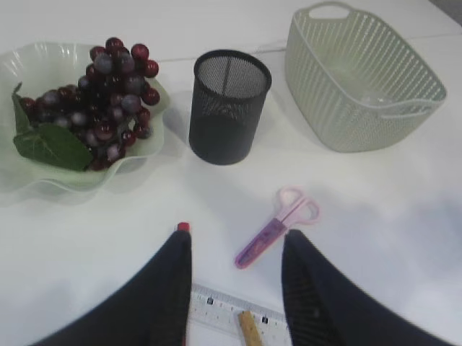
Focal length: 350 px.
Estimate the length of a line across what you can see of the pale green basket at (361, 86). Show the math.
Actual span ~ 18.2 cm
Opposite edges: (302, 116), (398, 33)
Span in pixels = sqrt((398 - 302)**2 + (116 - 33)**2) = 127 px
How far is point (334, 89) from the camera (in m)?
0.409
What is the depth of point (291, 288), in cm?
10.4
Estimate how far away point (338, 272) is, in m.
0.090
